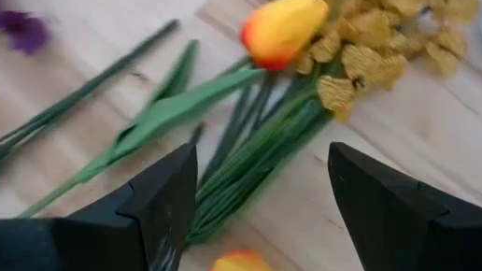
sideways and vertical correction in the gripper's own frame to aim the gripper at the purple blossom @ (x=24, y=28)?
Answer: Left: 14.4cm, then up: 3.4cm.
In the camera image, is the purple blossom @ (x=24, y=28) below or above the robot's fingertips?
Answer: Above.
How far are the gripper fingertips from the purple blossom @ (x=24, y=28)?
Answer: 17.7cm.
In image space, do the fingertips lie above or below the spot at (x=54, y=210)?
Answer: Above.
